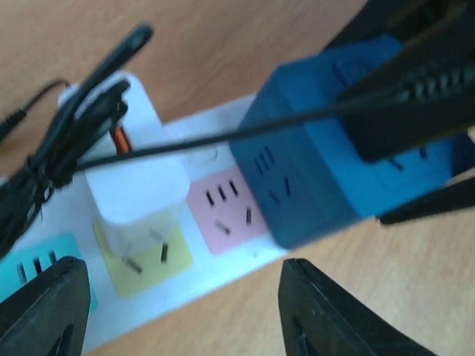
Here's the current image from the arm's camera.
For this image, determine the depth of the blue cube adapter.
5.1 in
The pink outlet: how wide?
1.1 in
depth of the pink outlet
6.7 in
